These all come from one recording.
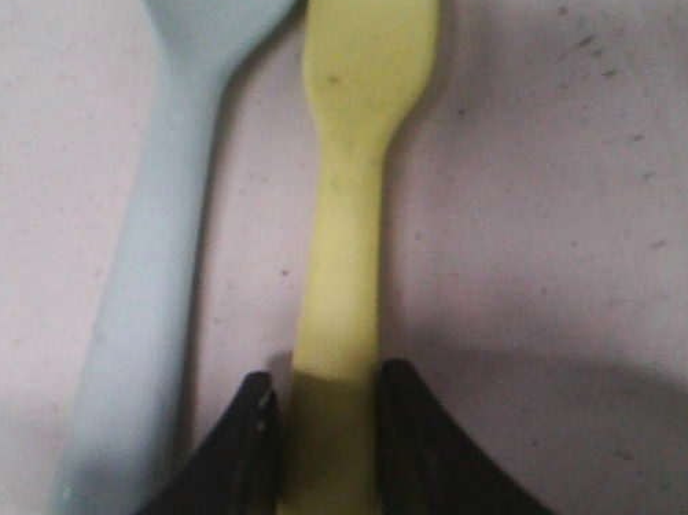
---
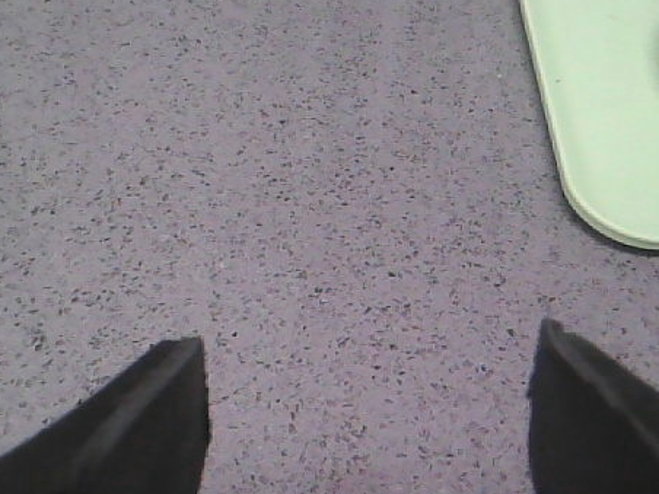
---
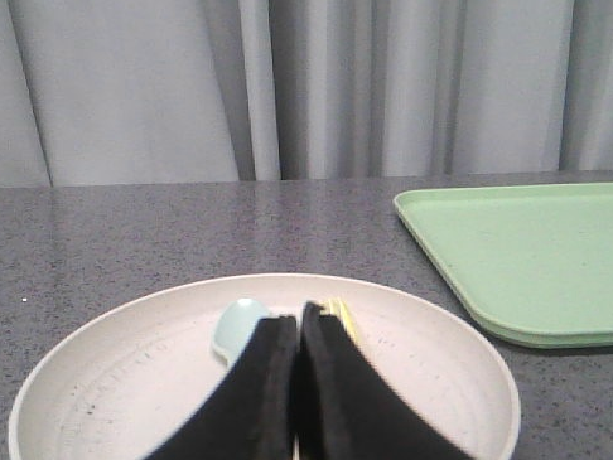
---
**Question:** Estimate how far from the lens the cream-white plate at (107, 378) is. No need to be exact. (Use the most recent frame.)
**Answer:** It's roughly 29cm from the lens.

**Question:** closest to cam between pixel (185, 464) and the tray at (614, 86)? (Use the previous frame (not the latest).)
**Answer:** Pixel (185, 464), by the look of it.

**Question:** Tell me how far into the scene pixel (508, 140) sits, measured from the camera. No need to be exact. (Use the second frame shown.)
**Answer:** That's 35cm.

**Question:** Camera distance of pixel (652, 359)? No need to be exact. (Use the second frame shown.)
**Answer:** I'd estimate 28cm.

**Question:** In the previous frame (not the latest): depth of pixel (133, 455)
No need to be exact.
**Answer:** 9cm.

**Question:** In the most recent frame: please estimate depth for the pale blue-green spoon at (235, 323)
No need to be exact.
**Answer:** The pale blue-green spoon at (235, 323) sits about 33cm away.

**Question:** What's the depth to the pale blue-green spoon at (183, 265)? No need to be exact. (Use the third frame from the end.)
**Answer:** That's 12cm.

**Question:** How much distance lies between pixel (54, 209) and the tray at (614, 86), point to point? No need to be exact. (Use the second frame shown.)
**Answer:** It comes to 28cm.

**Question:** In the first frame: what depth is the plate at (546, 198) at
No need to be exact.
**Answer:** Roughly 13cm.

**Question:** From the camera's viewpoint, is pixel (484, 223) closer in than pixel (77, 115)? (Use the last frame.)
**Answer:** Yep.

